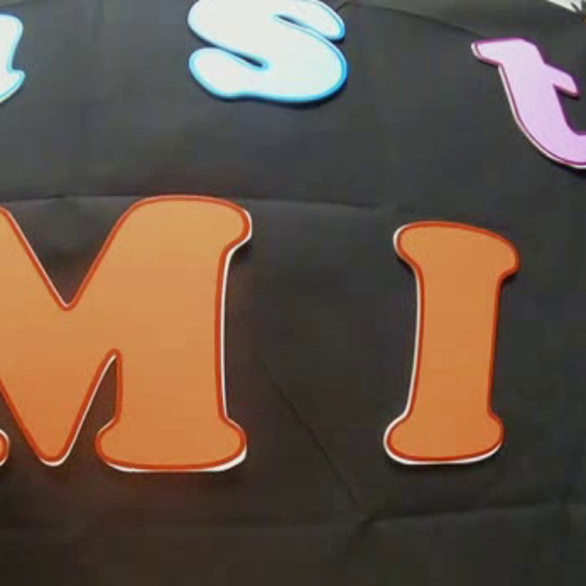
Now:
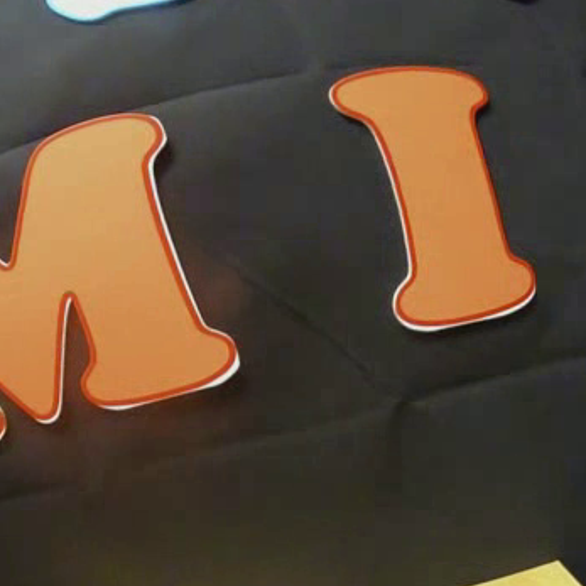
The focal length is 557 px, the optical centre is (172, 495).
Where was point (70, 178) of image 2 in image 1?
[153, 243]
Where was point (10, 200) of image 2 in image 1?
[92, 245]
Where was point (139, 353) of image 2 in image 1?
[159, 425]
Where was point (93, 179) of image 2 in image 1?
[174, 252]
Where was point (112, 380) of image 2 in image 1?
[125, 442]
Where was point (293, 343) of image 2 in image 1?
[293, 449]
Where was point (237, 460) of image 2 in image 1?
[210, 539]
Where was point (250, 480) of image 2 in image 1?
[215, 560]
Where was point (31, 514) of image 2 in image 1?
out of view
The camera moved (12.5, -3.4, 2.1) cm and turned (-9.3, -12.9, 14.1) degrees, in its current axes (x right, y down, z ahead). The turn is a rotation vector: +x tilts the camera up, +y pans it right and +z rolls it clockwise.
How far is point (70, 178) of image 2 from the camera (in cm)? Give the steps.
In image 1: (153, 243)
Lens distortion: too large to triangulate
Depth by eye ≈ 51.4 cm
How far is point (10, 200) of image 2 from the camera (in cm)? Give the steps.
In image 1: (92, 245)
Lens distortion: too large to triangulate
Depth by eye ≈ 54.0 cm
